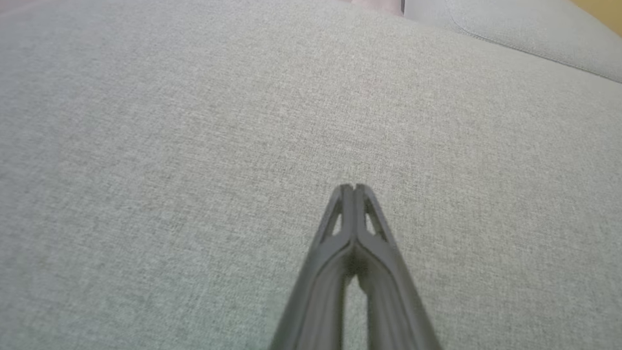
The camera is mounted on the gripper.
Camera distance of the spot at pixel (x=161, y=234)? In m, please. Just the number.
0.149
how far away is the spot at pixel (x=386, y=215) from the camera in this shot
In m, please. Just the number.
0.162
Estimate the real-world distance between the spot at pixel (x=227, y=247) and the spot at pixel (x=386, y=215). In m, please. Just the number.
0.079
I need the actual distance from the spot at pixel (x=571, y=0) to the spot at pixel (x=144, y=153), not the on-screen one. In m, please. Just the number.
1.585
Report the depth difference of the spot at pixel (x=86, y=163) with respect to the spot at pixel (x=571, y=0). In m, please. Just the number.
-0.910
